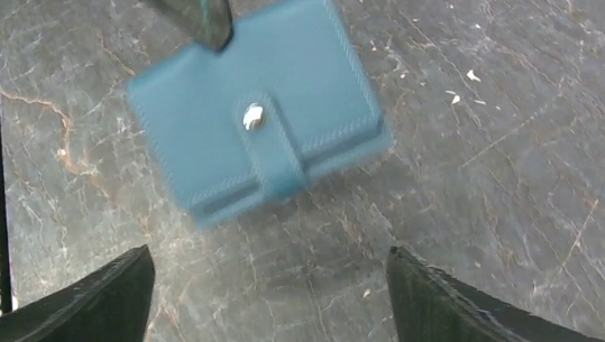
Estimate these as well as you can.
Question: If I'm looking through this camera, how far away is pixel 213,26 in inches? Tell me briefly.
Answer: Maybe 8.7 inches.

Question: how far between pixel 75,89 and pixel 278,118
(in inches) Tell me briefly.
Answer: Just about 8.5 inches.

Question: Depth estimate for pixel 75,89, please. (in inches) Tell me briefly.
Answer: It's roughly 14.2 inches from the lens.

Question: What's the range from the camera to pixel 129,163 in inches? Tell me briefly.
Answer: The camera is 13.3 inches from pixel 129,163.

Question: What's the camera depth reading for pixel 139,182 in inches? Tell me briefly.
Answer: It's about 13.1 inches away.

